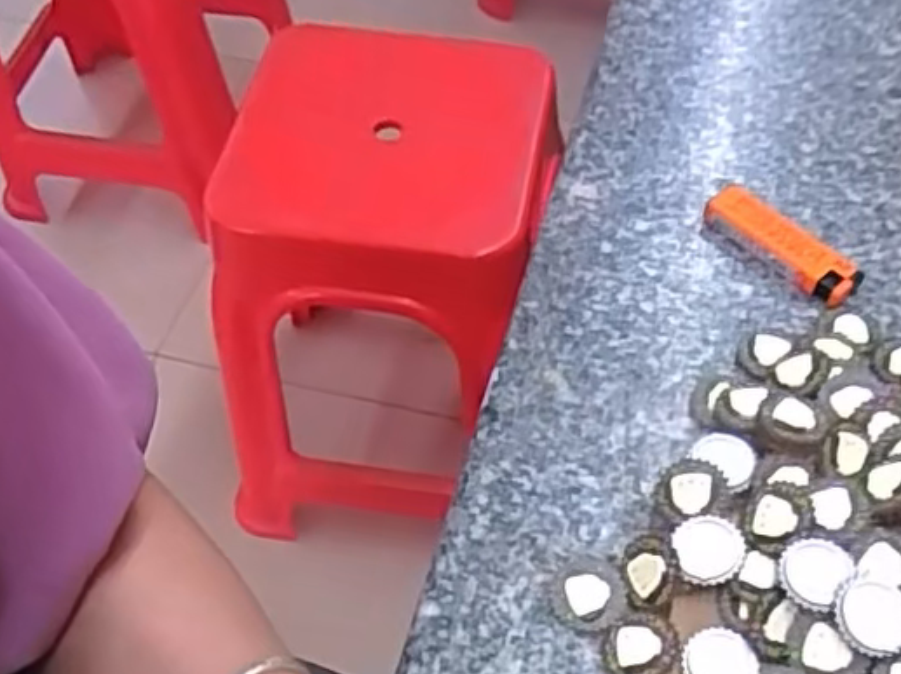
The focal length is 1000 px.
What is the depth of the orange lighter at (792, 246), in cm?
47.4
